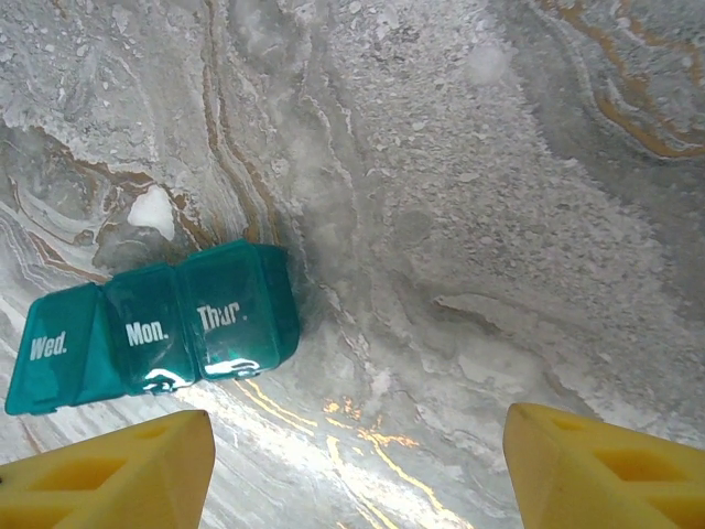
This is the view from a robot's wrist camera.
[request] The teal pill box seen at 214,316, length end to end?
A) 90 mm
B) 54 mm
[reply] A
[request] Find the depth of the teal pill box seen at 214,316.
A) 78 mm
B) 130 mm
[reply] B
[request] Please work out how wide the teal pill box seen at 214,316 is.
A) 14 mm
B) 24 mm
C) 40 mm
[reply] C
